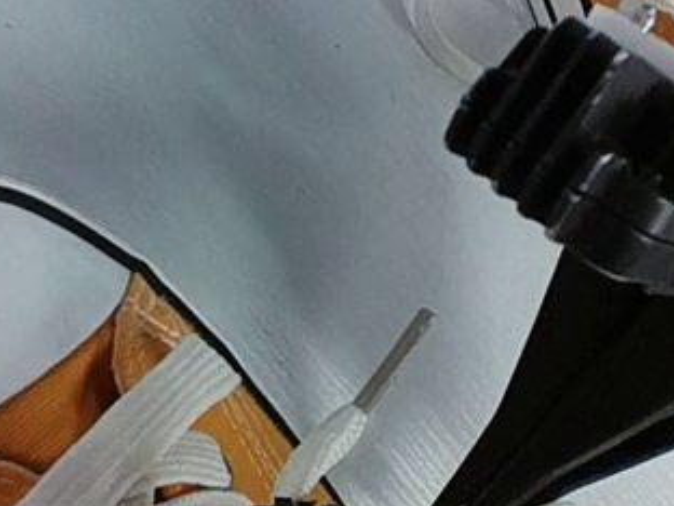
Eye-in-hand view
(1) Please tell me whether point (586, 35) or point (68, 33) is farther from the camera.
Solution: That's point (68, 33).
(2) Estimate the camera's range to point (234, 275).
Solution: 0.20 metres from the camera.
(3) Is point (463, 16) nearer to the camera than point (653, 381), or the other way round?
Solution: Closer: point (653, 381)
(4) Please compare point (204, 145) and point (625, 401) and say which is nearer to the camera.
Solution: Point (625, 401) is the nearer one.
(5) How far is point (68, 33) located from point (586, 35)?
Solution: Looks like 0.15 metres.
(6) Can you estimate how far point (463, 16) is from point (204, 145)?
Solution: I'd say 0.14 metres.
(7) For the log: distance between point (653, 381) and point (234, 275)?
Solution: I'd say 0.11 metres.
